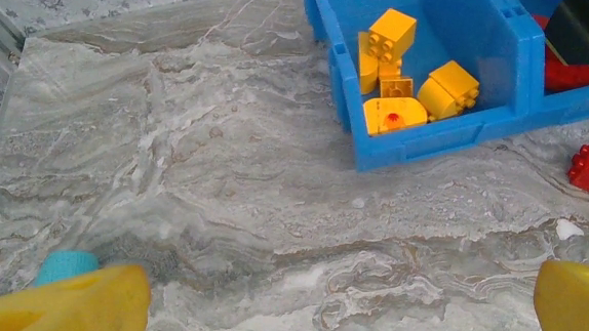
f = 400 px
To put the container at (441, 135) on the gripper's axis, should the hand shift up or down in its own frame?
down
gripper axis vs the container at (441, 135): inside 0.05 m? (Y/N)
N
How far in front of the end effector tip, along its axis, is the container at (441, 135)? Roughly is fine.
0.23 m
